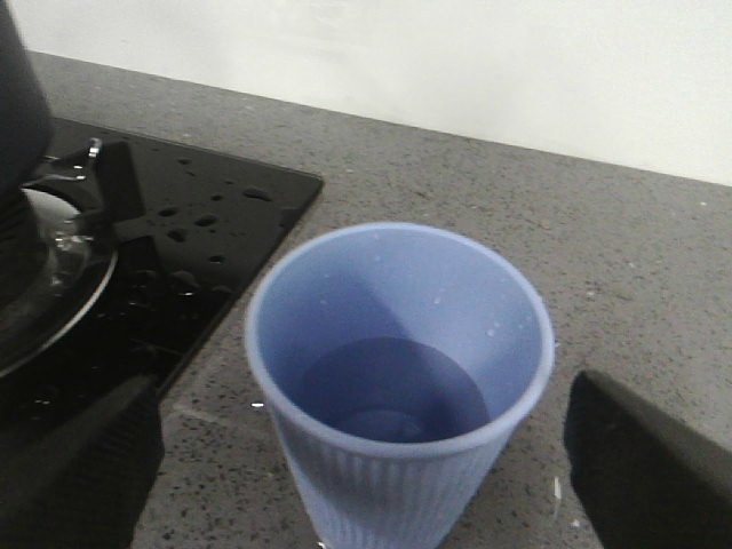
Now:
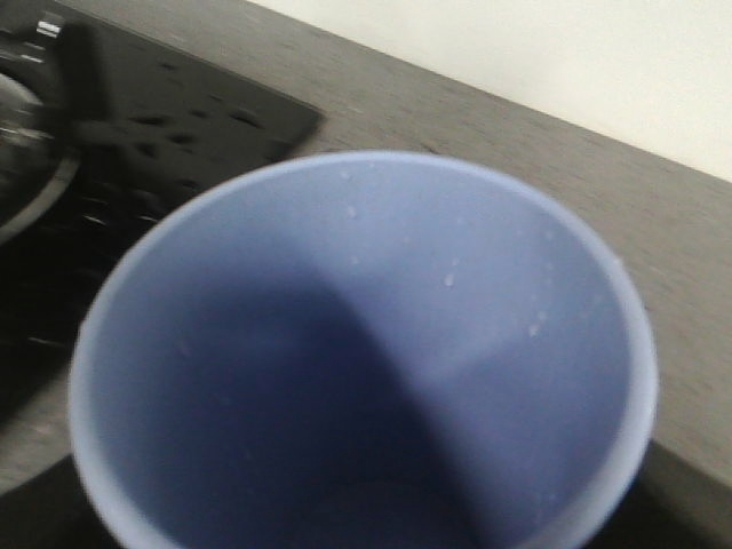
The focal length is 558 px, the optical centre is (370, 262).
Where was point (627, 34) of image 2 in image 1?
[572, 69]
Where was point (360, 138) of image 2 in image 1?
[357, 195]
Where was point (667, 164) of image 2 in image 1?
[632, 172]
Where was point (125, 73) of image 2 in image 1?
[149, 174]
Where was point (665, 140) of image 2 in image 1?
[625, 152]
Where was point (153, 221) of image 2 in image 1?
[193, 294]
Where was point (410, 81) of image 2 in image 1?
[392, 138]
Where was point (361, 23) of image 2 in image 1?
[343, 95]
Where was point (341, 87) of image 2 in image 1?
[333, 153]
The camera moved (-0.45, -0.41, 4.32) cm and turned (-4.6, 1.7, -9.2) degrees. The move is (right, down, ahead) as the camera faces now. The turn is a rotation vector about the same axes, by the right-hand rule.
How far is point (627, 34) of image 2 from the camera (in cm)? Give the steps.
Same point in image 1: (572, 69)
Lens distortion: small
Without the rotation = (572, 69) rotated by (4.6, -1.7, 9.2) degrees = (591, 55)
Disparity in x = 591 - 627 = -36 px
Pixels from centre = 591 - 370 = 221 px
Depth = (focal length × move right - pixels from centre × move ahead) / disparity = (558 × (-0.45) - 221 × 4.32) / (-36) = (-251.1 - 954.72) / (-36) = -1205.82 / (-36) = 33.5 cm
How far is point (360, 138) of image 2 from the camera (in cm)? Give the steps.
Same point in image 1: (357, 195)
Lens distortion: small
Without the rotation = (357, 195) rotated by (4.6, -1.7, 9.2) degrees = (355, 147)
Disparity in y = 147 - 138 = 9 px, too small to triangulate
Depth ≈ 34.8 cm
